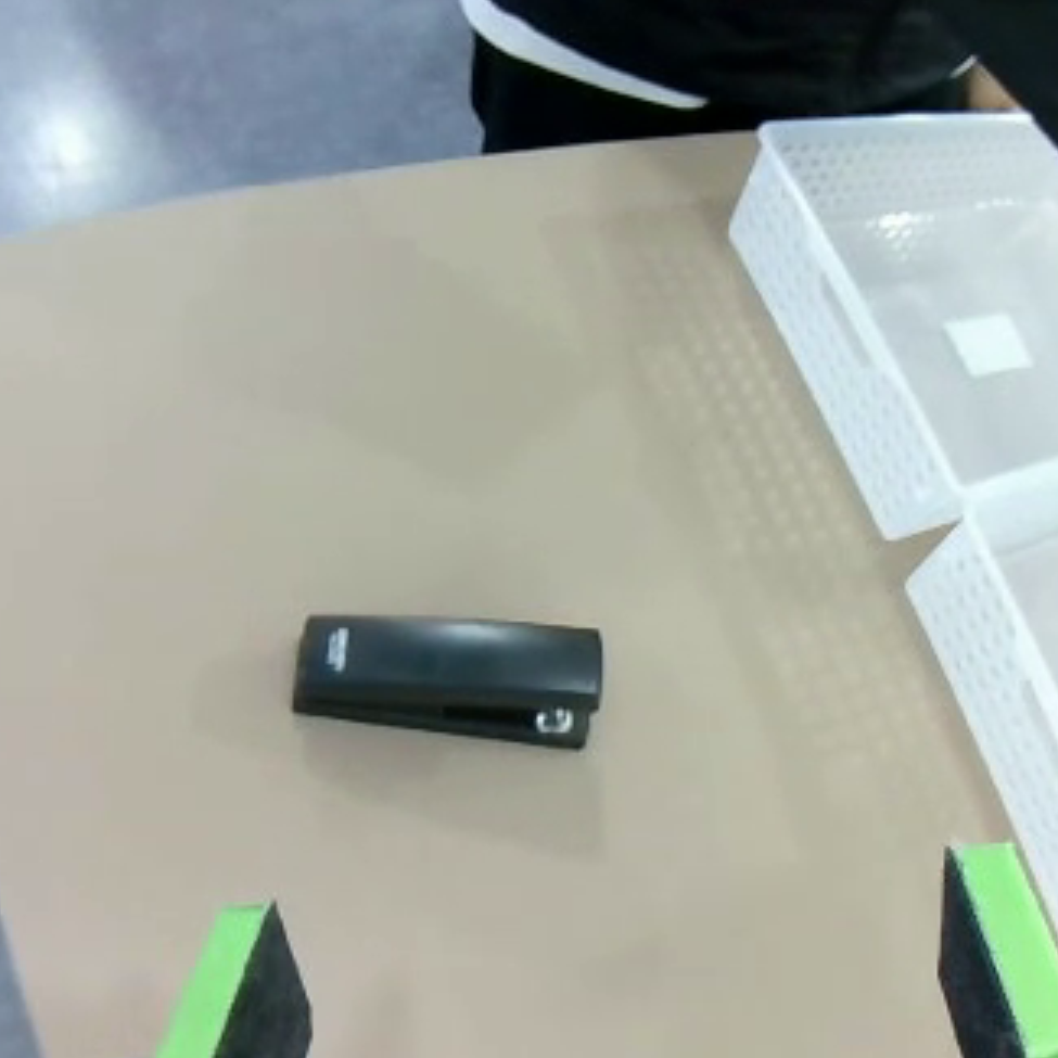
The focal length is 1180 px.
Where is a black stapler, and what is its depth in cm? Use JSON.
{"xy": [447, 678], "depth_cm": 42.7}
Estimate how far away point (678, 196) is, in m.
0.617
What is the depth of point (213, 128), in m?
1.703
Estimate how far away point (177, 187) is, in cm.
164.4
